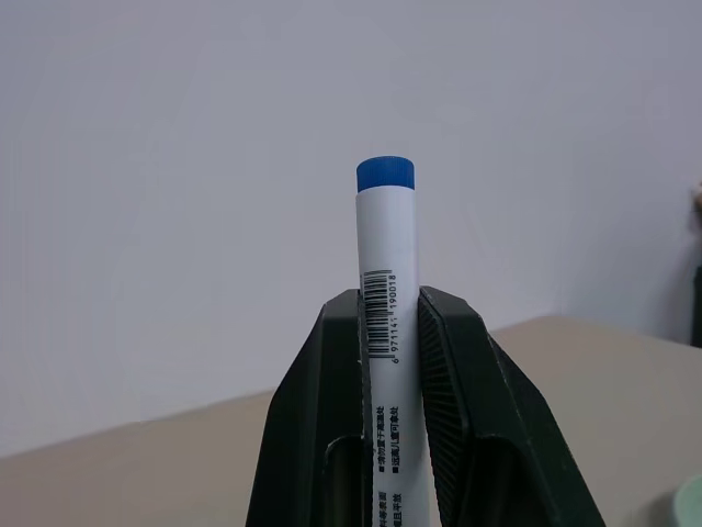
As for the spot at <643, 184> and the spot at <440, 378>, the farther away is the spot at <643, 184>.
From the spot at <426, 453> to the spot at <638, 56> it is 99.5 cm.
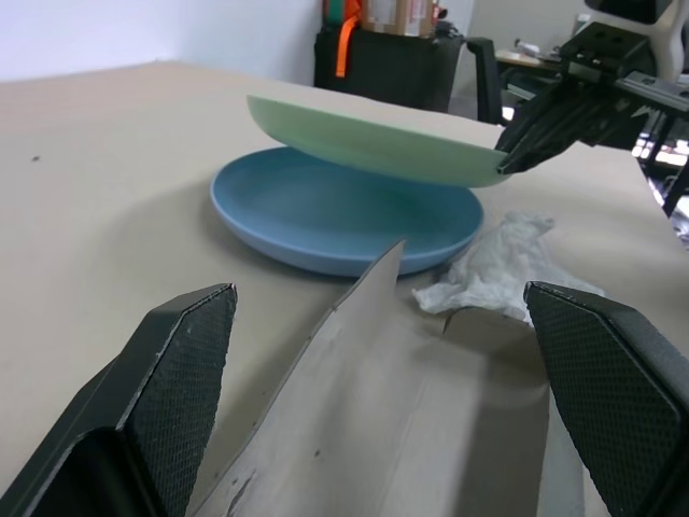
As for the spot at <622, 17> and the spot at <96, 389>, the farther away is the spot at <622, 17>.
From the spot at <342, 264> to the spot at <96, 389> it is 16.7 cm.
